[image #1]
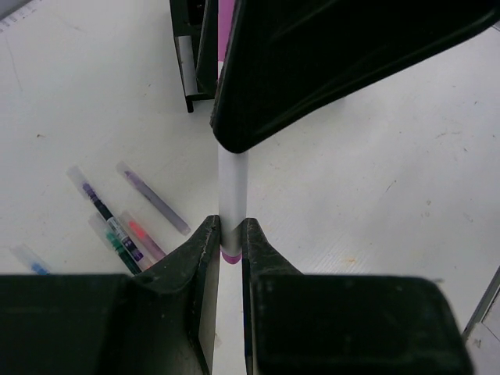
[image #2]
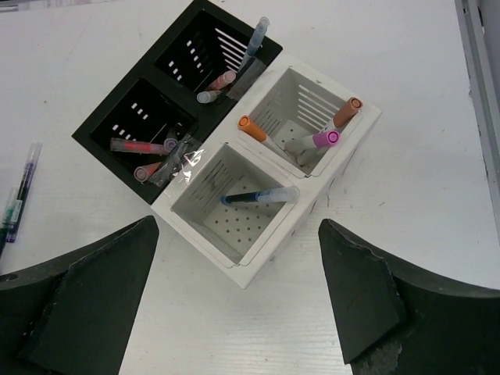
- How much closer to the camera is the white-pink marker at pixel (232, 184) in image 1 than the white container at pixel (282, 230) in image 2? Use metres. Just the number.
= 0.114
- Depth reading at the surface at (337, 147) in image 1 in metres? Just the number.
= 0.399
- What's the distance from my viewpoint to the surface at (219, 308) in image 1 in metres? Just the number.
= 0.330
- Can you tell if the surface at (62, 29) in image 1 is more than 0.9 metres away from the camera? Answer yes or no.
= No.
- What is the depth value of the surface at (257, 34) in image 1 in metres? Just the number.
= 0.080
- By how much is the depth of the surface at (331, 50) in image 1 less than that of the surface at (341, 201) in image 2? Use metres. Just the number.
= 0.289
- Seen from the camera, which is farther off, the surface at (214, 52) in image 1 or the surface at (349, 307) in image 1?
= surface at (214, 52) in image 1
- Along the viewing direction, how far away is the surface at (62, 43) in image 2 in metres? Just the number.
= 0.472
